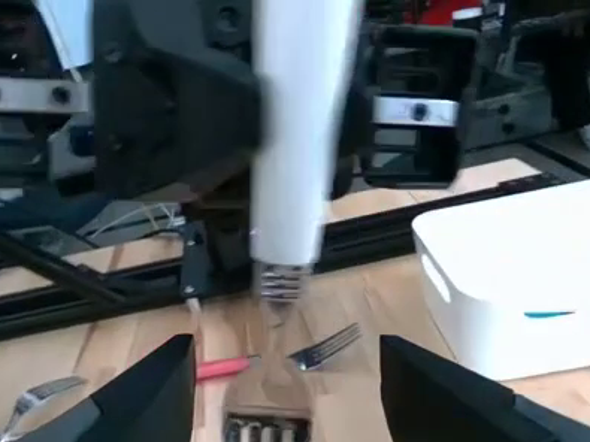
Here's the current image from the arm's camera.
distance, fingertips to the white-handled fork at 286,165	4.2 centimeters
